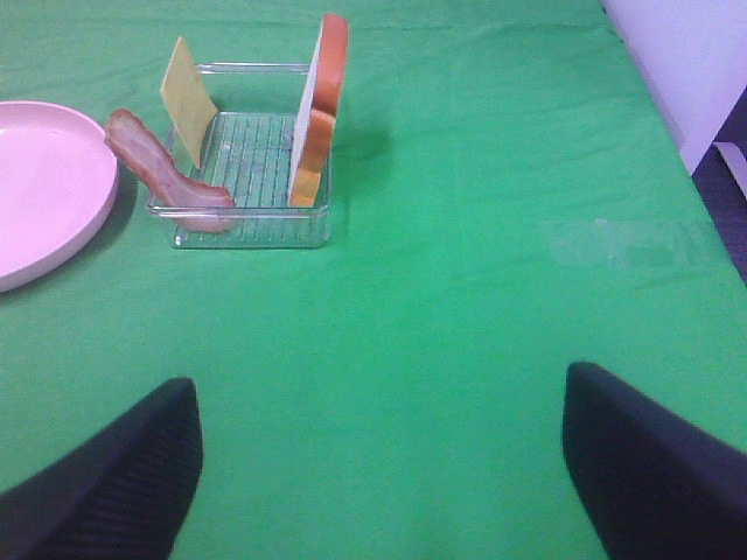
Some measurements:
> Distance the end effector must still advance to draw even with the bacon at pixel (131,140), in mm?
Approx. 323 millimeters
> In tool terms, how much left/right and up/down until the tool tip points at the bacon at pixel (131,140), in mm?
Left: 166 millimeters; up: 2 millimeters
